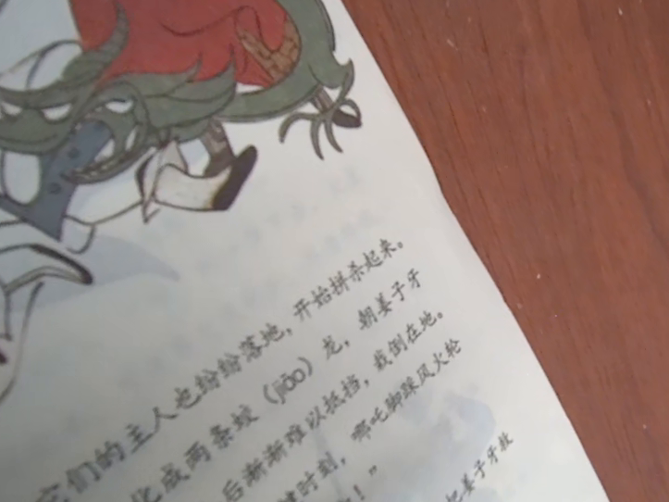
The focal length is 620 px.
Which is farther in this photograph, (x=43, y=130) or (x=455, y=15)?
(x=455, y=15)

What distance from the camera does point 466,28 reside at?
164mm

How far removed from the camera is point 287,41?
0.14 meters

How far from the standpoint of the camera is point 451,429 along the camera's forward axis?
5.71 inches

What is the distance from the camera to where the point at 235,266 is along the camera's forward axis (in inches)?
5.08

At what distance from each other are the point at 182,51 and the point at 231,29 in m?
0.01

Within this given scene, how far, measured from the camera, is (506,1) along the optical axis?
17.2 centimetres

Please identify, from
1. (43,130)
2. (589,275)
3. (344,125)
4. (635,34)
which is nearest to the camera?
(43,130)

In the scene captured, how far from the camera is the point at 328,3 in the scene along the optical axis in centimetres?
14.5

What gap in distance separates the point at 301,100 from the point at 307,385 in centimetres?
5.6

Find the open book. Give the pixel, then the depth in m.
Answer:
(63, 351), 0.116 m

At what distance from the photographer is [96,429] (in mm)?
116

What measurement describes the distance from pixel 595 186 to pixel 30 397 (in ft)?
0.49

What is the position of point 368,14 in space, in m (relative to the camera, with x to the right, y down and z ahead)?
(0.009, -0.051, 0.150)

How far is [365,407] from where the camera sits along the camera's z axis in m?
0.14

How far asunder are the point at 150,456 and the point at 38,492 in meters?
0.02

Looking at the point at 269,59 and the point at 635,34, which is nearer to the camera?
the point at 269,59

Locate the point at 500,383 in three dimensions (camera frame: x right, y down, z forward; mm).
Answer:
(43, 32, 154)
